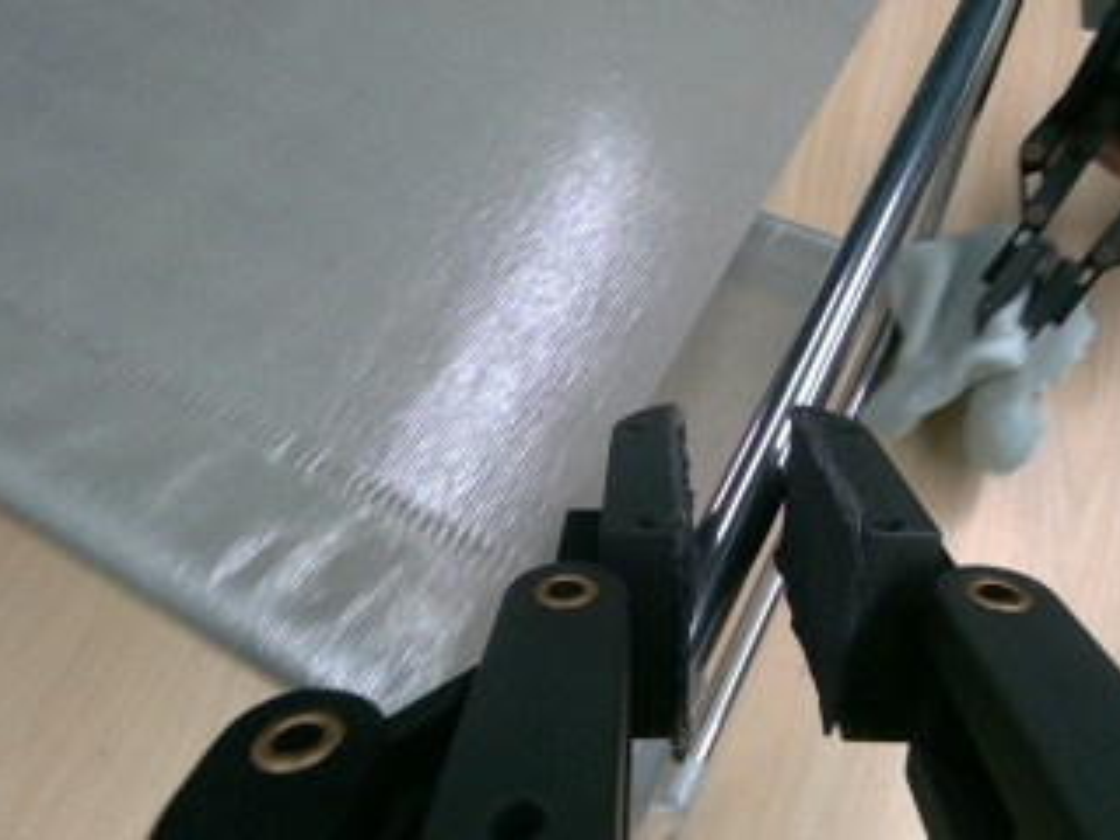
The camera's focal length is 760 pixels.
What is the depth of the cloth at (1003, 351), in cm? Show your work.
Physical size: about 6.9 cm
Edge pixels: (894, 313), (1066, 373)
Size in the image = sqrt((1066 - 894)^2 + (373 - 313)^2) = 182 px
Depth = focal length * physical size / size in the image = 760 * 6.9 / 182 = 28.8 cm
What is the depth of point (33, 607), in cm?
30.5
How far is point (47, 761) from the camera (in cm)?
27.8
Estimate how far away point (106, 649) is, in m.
0.30
